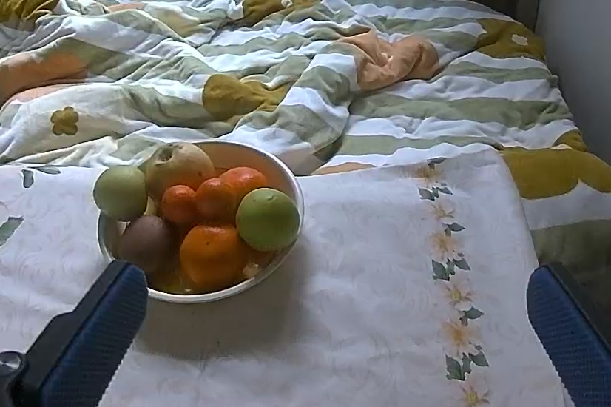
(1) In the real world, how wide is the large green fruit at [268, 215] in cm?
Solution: 5.2
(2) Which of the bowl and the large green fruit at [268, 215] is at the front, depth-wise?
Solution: large green fruit
